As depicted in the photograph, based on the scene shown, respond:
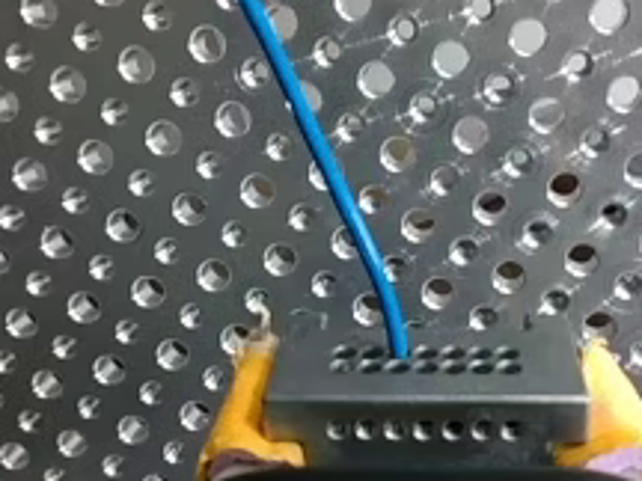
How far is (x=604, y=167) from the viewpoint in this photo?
0.23m

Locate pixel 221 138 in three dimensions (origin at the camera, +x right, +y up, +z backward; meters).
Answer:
(-0.026, 0.027, -0.243)

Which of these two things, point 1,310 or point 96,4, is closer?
point 96,4

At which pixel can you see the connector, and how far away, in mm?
(426, 399), 110 mm

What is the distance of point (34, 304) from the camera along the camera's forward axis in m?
0.27

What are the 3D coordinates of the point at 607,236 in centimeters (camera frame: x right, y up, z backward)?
(7.6, 0.1, -23.0)

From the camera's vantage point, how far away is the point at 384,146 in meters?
0.23

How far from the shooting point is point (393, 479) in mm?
84

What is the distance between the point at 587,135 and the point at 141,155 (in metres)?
0.12

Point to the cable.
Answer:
(298, 108)

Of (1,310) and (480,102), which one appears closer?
(480,102)

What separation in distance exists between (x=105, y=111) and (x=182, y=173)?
0.085ft

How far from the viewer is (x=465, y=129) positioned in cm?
23.0

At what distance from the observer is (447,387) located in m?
0.11

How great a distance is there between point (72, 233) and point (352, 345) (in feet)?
0.51

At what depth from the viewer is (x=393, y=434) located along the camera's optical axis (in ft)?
0.37

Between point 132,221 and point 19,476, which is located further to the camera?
point 19,476

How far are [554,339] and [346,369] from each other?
29 millimetres

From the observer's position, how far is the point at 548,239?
0.23 m
